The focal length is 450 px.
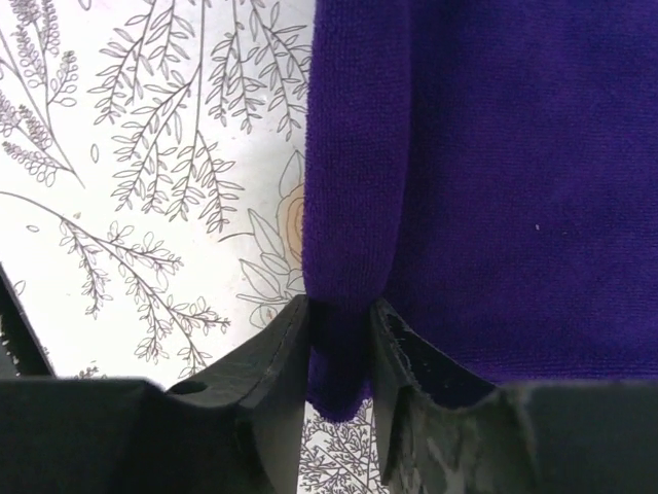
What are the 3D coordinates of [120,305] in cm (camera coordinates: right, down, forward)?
(-7.2, 2.0, 15.5)

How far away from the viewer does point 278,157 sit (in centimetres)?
14.7

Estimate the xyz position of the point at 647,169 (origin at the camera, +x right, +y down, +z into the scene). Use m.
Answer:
(0.101, -0.025, 0.138)

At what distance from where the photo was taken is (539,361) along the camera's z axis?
0.148 meters

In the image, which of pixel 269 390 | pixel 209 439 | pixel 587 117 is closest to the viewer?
pixel 209 439

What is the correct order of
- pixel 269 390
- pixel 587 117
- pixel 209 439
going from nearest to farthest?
pixel 209 439, pixel 269 390, pixel 587 117

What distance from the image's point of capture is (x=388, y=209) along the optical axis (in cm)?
12.9

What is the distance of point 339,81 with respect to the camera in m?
0.119

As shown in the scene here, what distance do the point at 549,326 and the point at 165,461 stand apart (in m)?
0.139

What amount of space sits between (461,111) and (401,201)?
0.034 meters

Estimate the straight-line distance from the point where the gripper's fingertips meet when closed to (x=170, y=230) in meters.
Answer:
0.061

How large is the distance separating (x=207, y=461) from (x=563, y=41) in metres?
0.146

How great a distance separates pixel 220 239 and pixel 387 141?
0.065 metres

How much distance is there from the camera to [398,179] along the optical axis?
0.422 feet

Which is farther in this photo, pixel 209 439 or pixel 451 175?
pixel 451 175

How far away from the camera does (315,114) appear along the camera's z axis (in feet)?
0.400

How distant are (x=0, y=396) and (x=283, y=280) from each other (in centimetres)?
11.9

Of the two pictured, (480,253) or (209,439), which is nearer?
(209,439)

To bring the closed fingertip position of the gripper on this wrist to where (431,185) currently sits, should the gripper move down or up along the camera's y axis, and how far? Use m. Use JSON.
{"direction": "up", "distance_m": 0.039}

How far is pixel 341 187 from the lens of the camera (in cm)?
12.5

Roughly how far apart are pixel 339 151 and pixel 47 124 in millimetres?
97

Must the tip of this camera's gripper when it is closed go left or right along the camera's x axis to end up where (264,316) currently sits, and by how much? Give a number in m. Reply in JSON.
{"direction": "left", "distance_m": 0.025}

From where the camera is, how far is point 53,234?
15.1 cm

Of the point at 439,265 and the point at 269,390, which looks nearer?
the point at 269,390

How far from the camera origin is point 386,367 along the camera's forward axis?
95 mm

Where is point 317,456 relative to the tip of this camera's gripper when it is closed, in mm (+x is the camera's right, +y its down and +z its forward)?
(-7, 59, 16)

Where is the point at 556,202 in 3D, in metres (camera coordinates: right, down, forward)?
(0.073, -0.014, 0.141)
